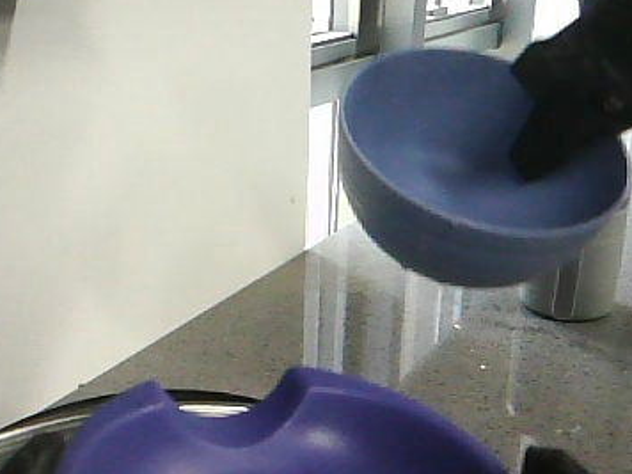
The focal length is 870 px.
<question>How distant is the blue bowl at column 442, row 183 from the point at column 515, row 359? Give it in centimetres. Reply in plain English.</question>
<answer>The Euclidean distance from the point at column 515, row 359 to the blue bowl at column 442, row 183 measures 30.6 centimetres.</answer>
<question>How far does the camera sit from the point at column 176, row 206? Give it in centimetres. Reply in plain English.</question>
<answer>From where the picture was taken, the point at column 176, row 206 is about 71.8 centimetres away.</answer>
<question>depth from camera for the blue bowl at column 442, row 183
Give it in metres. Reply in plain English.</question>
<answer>The blue bowl at column 442, row 183 has a depth from the camera of 0.468 metres.</answer>
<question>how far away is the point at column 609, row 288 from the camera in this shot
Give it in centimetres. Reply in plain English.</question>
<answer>The point at column 609, row 288 has a depth from the camera of 79.2 centimetres.</answer>
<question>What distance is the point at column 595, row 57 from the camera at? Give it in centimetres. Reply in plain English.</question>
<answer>The z-distance from the camera to the point at column 595, row 57 is 43.3 centimetres.</answer>
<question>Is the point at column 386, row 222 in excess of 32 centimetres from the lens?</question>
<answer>yes</answer>
